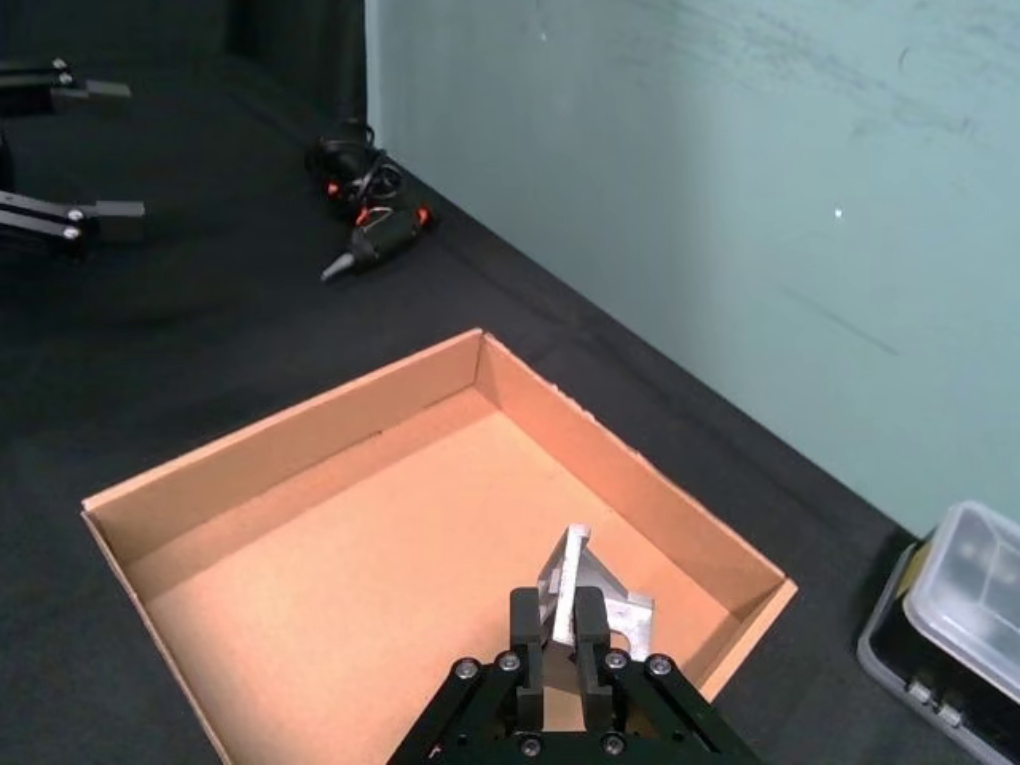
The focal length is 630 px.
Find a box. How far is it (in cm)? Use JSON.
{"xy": [309, 564], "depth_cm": 26.9}
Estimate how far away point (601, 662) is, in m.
0.137
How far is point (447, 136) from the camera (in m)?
0.935
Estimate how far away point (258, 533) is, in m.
0.275
